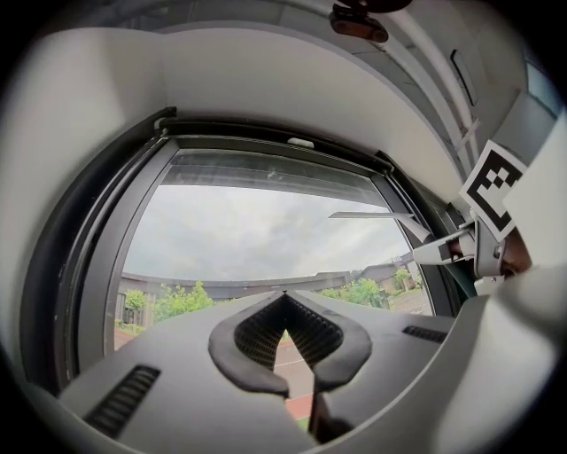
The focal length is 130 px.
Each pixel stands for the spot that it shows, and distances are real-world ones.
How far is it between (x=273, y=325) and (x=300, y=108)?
0.561 m

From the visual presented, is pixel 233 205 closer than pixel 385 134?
Yes

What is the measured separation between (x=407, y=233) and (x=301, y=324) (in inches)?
20.63

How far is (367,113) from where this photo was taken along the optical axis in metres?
0.375

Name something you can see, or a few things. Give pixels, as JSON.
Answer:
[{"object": "squeegee blade", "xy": [373, 215]}]

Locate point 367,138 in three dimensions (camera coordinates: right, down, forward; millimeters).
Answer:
(370, -385, 471)

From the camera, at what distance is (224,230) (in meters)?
0.282

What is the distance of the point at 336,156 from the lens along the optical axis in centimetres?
37.7

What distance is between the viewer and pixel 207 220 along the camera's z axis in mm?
279

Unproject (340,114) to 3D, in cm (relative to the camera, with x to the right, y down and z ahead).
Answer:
(21.3, -41.4, 39.0)

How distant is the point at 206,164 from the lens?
1.117 ft

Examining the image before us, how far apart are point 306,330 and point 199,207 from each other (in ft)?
1.051

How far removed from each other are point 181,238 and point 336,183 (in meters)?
0.492

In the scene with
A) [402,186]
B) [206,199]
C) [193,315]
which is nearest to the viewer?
[193,315]

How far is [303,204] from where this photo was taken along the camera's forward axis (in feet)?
1.239

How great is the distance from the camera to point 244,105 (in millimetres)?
343

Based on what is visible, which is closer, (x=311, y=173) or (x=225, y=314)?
(x=225, y=314)

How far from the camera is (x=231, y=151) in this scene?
0.381 m
